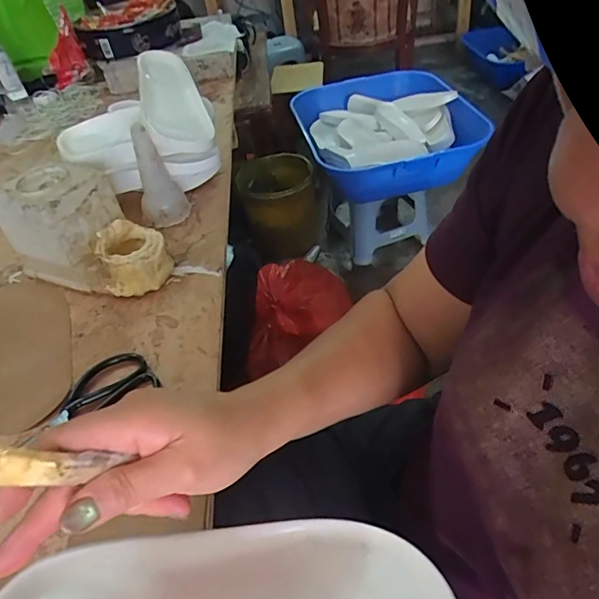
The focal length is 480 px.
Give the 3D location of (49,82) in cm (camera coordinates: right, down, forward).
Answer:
(-60.3, -52.4, 114.6)

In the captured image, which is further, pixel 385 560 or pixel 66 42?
pixel 66 42

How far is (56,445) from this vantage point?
22.0 cm

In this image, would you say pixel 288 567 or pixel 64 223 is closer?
pixel 288 567

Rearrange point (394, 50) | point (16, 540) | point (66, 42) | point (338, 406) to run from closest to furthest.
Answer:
1. point (16, 540)
2. point (338, 406)
3. point (66, 42)
4. point (394, 50)

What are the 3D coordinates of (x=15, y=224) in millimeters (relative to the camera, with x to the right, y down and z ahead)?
(-348, -92, 584)

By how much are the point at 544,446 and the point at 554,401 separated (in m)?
0.023

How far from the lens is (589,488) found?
20.6 cm

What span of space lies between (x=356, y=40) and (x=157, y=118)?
2155mm

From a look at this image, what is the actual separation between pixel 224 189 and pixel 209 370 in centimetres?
37.3

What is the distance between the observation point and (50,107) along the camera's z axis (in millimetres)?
1134

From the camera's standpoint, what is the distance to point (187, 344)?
523 millimetres

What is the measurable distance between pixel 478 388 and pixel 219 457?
144 millimetres

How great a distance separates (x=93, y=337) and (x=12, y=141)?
0.703 metres

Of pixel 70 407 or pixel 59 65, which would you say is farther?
pixel 59 65

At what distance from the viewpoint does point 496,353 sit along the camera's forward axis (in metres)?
0.251

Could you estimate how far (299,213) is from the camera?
5.373ft

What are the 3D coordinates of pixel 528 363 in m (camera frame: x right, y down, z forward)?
(0.113, 0.032, 0.234)

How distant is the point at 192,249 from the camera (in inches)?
25.83

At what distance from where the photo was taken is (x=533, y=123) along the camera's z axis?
0.265m

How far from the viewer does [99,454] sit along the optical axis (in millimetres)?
230

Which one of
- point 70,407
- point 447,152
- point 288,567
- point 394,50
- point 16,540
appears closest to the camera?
point 16,540

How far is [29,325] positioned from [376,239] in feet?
4.103
